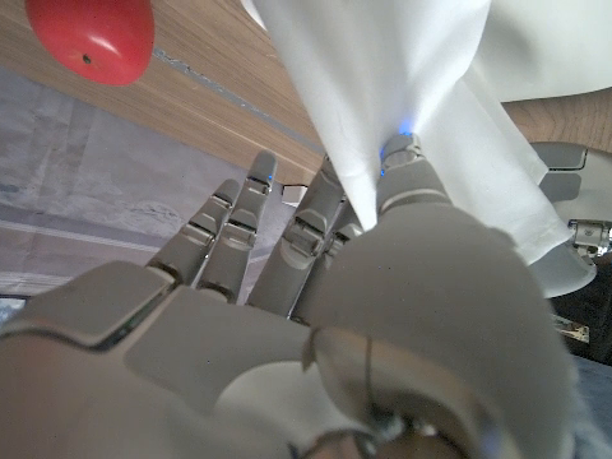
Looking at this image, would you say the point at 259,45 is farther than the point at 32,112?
No

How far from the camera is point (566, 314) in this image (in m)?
0.74

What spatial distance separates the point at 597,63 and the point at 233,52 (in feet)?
0.87

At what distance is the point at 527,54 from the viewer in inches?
8.24

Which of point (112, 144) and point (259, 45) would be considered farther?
point (112, 144)

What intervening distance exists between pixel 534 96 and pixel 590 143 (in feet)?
0.54

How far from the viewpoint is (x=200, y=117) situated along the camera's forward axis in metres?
0.42

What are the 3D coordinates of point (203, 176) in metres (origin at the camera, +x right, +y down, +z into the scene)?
(-0.219, -0.103, 0.584)

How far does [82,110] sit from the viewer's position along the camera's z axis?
1.395 feet

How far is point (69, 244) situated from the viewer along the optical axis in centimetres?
41.1

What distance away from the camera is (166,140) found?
526 millimetres

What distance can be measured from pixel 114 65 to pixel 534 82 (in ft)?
0.99

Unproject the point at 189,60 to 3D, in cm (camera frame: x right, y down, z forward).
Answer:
(-12.1, -16.0, 28.5)

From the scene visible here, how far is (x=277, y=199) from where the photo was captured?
0.77 meters

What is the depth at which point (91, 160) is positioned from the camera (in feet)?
1.42

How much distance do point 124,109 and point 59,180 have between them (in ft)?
0.47

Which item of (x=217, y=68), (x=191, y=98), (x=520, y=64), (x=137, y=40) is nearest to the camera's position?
(x=137, y=40)

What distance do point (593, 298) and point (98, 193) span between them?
3.404 feet

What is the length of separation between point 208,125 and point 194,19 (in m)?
0.22

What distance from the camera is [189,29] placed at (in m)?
0.24

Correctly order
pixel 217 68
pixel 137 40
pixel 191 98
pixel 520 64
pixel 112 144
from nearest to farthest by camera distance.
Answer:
pixel 137 40 < pixel 520 64 < pixel 217 68 < pixel 191 98 < pixel 112 144

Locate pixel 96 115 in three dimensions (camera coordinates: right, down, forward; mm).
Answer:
(-346, -174, 439)

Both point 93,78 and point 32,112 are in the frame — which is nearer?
point 93,78
